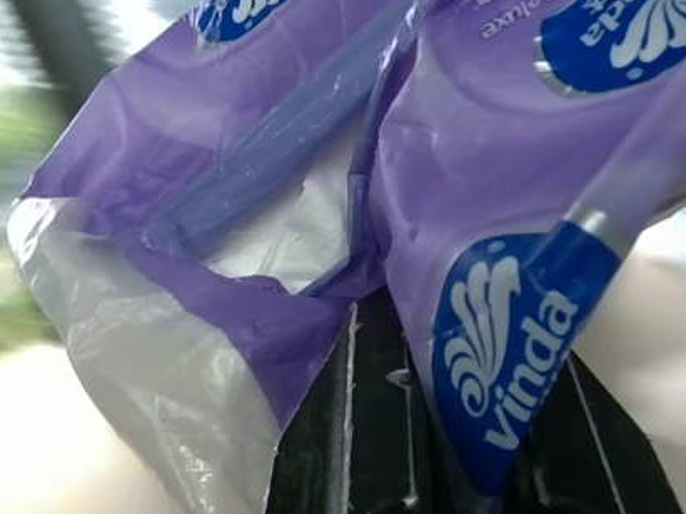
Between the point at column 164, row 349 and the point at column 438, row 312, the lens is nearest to the point at column 438, row 312.
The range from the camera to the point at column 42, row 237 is 14.4 centimeters.
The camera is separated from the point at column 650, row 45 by 6.4 centimeters.
